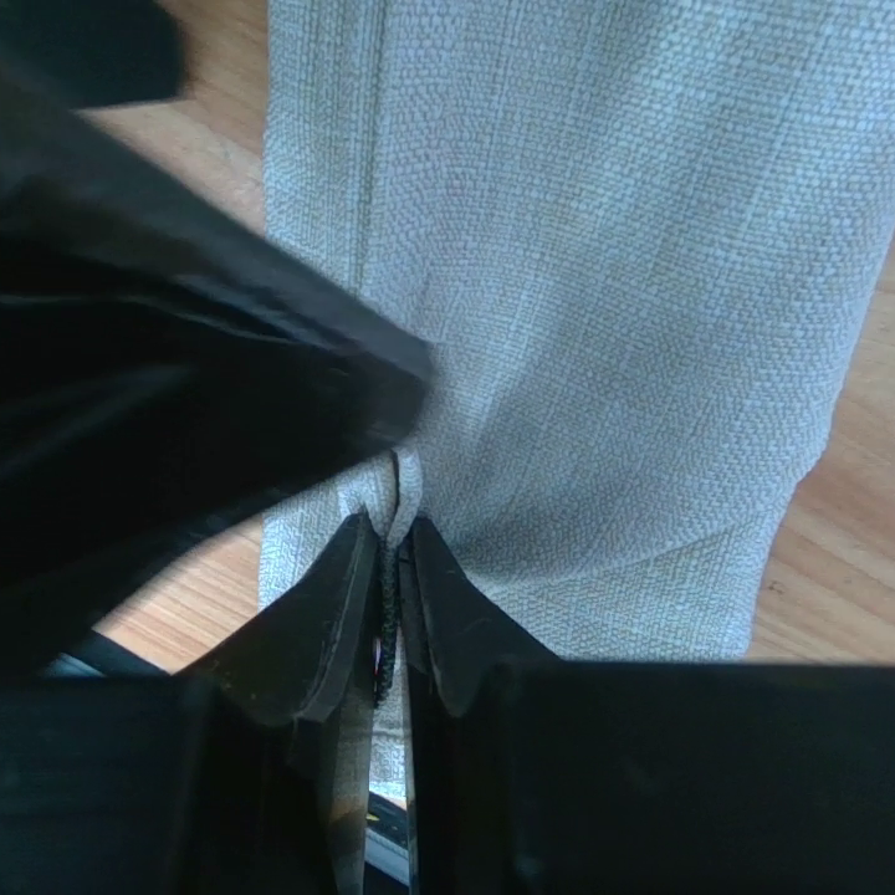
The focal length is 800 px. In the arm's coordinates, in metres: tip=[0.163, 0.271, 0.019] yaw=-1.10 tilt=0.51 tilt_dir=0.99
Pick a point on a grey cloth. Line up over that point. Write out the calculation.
Grey cloth: pixel (594, 182)
Spot straight below the gripper: (395, 518)
Offset right in the image ~ 0.031 m
Offset up in the image ~ 0.064 m
Image right, in the arm's axes = (cos(yaw), sin(yaw)) = (cos(-1.10), sin(-1.10)) = (0.454, -0.891)
Image up, in the arm's axes = (-sin(yaw), cos(yaw)) = (0.891, 0.454)
Move = offset right * image right + offset up * image up = 0.031 * (0.454, -0.891) + 0.064 * (0.891, 0.454) = (0.071, 0.001) m
New position = tip + move = (0.163, 0.271) + (0.071, 0.001) = (0.234, 0.272) m
Distance to move = sqrt(0.071**2 + 0.001**2) = 0.071 m
Lined up before moving (within 0.02 m)? 0.071 >= 0.02, so no
